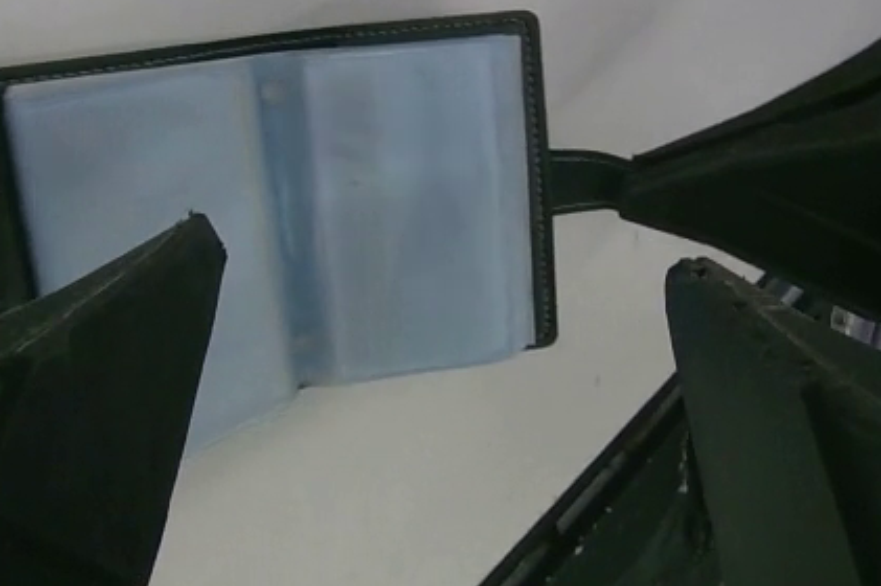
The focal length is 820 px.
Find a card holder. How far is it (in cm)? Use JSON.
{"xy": [360, 164], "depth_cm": 22.5}
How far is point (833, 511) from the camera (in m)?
0.08
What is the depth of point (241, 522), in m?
0.23
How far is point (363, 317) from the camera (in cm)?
23.3
